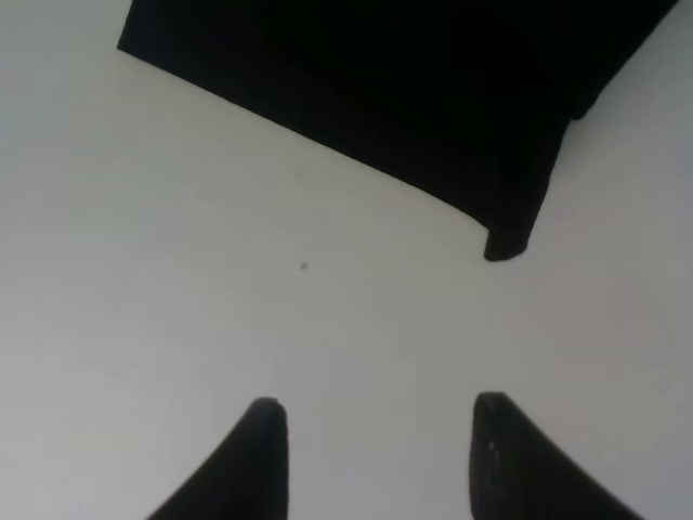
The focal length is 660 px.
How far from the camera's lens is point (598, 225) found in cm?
22.8

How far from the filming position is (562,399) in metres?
0.245

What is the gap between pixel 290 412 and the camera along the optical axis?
247 mm

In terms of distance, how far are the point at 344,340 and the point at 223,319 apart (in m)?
0.044

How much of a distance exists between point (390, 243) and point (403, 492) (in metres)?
0.099

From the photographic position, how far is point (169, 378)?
0.244 meters

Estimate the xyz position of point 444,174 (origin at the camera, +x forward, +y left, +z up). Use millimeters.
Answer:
(224, -34, 28)

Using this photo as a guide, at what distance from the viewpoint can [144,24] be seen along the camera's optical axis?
0.693 feet

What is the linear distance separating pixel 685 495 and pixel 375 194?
6.66 inches

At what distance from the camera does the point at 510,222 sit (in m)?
0.229

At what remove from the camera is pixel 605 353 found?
0.790 feet

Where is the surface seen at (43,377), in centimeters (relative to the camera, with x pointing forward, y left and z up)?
(24.4, 11.0, -4.4)

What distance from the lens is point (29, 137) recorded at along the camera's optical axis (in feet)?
0.722

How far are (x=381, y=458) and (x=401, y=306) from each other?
62 mm

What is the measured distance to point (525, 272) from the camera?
23.2 cm

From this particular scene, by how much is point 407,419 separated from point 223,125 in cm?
12.6

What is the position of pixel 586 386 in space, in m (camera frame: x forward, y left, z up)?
(0.244, -0.089, -0.048)
